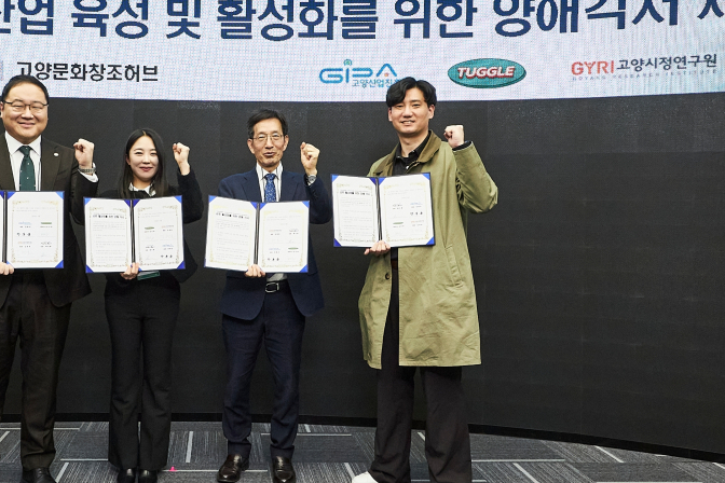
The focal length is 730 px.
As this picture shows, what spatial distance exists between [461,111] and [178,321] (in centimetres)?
201

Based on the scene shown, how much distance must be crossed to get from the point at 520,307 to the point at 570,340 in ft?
0.98

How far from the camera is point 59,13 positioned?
389cm

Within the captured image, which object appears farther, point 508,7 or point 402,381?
point 508,7

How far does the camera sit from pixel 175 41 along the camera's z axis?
404 cm

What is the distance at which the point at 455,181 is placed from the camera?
10.3 feet

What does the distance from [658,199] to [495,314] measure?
40.3 inches

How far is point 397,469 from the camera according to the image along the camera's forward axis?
3.31m

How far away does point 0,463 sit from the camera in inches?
130

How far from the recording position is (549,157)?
4206 millimetres

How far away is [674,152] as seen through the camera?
13.3ft

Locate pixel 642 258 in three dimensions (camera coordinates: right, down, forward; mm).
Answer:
(1427, 71, 4152)

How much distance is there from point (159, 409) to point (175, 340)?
3.38ft

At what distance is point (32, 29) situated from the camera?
3848 mm

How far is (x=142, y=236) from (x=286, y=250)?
2.01 feet

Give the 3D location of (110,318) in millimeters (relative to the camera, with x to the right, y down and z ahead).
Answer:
(-1104, 341, 3099)

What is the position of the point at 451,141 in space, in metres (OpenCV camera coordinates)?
(0.34, -0.40, 3.00)

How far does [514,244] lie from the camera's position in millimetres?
4271

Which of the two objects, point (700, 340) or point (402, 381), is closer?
point (402, 381)

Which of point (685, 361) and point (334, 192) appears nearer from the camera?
point (334, 192)

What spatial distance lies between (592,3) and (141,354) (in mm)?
3007
